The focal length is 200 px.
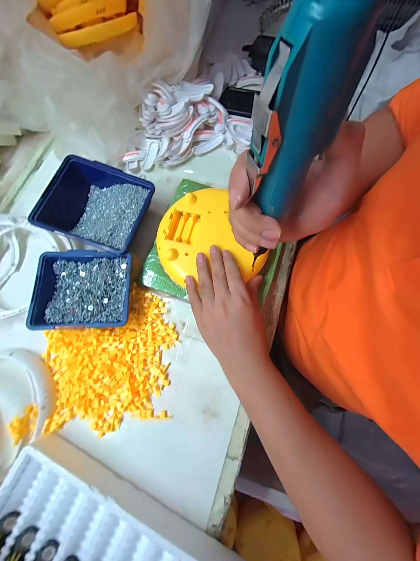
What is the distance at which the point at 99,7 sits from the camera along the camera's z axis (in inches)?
16.87

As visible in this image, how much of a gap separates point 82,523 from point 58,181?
1.634 feet

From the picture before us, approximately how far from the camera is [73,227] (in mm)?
375

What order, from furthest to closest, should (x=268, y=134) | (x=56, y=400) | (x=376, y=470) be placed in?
(x=376, y=470) → (x=56, y=400) → (x=268, y=134)

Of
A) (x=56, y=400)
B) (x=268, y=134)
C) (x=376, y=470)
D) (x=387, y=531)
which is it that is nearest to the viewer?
(x=268, y=134)

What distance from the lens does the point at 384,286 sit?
18.8 cm

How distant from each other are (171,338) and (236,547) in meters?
0.744

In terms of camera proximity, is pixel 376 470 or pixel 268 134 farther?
pixel 376 470

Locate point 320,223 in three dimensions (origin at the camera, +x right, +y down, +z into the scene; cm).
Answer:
(10.9, -5.6, 19.4)

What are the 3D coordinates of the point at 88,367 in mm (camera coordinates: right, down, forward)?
(-189, 135, 305)

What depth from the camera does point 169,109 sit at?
0.407 meters

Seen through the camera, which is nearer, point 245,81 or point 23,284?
point 23,284

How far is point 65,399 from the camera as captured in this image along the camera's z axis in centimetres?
30.4

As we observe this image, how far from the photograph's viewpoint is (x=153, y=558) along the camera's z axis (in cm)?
23.7

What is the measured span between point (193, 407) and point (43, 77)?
0.596m

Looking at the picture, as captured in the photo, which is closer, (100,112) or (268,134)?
(268,134)

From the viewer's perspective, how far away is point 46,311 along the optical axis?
29.8 cm

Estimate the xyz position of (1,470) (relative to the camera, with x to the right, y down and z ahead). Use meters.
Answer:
(-0.294, 0.268, 0.277)

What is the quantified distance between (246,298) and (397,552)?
9.47 inches

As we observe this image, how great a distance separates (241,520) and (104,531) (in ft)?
2.099

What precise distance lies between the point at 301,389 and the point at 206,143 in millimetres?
531

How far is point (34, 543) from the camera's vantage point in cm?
24.1

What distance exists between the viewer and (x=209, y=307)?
254 mm
